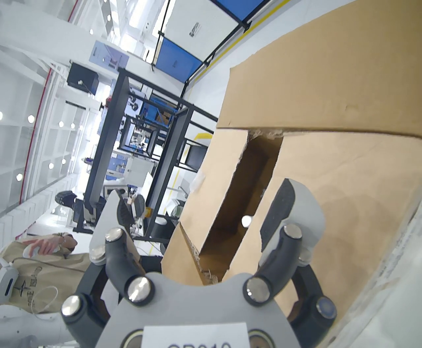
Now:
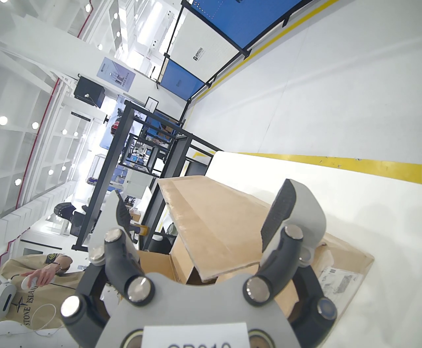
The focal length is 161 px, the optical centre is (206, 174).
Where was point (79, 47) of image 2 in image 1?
[69, 31]
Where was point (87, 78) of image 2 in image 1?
[79, 64]
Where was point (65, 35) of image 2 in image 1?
[53, 20]
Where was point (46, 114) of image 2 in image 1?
[41, 106]
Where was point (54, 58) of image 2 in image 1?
[44, 45]
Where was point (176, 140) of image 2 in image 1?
[176, 116]
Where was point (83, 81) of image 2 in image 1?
[75, 67]
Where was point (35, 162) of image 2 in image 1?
[35, 156]
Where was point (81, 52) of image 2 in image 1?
[71, 37]
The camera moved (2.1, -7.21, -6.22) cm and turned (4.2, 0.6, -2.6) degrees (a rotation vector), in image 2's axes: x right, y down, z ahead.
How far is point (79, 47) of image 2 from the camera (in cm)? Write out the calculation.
In image 1: (69, 31)
Lens distortion: too large to triangulate
Depth by eye ≈ 268.2 cm
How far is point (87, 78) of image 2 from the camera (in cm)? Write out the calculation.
In image 1: (79, 64)
Lens distortion: too large to triangulate
Depth by eye ≈ 291.1 cm
